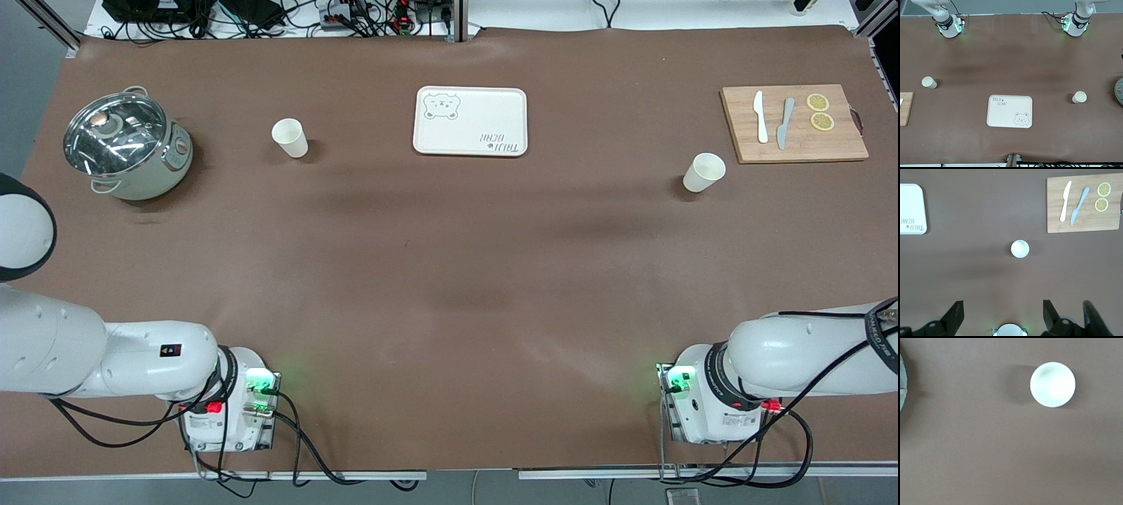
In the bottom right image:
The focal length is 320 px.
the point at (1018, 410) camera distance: 63 centimeters
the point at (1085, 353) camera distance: 61 centimeters
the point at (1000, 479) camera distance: 65 centimeters
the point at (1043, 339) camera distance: 61 centimeters
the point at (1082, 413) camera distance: 63 centimeters
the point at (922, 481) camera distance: 66 centimeters
